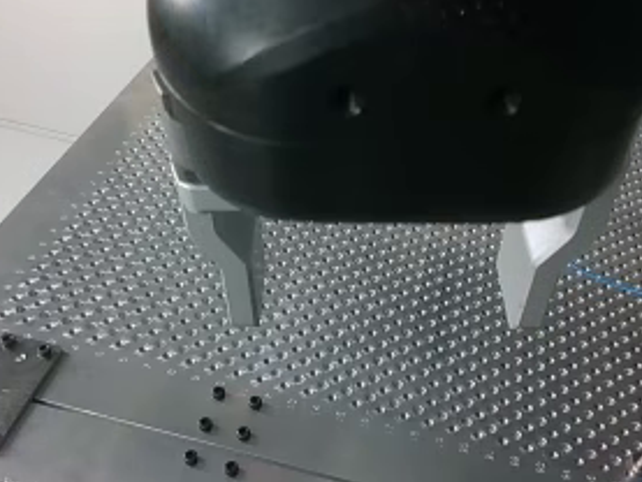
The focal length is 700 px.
Input: How far away from the viewer does pixel 327,334 sit? (Unit: cm)
Output: 61.4 centimeters
Input: which one closer to camera, pixel 12,295 or pixel 47,418?
Output: pixel 47,418
Input: Please tell me the depth of pixel 47,137 as seen from the camera. (Unit: cm)
Output: 201.1 centimeters
Input: What distance separates pixel 181,464 from the camera? (Unit: cm)
Output: 50.2 centimeters
Input: Quick check: how far is pixel 327,334 from pixel 12,295? (Unit: cm)
Output: 27.0 centimeters
Input: What is the Euclidean distance between pixel 293,304 and pixel 181,464? (Unit: cm)
Output: 18.5 centimeters
Input: Quick one: depth of pixel 624,466? (Unit: cm)
Output: 54.6 centimeters
Input: How far does the camera sit from pixel 293,304? (Unit: cm)
Output: 63.7 centimeters
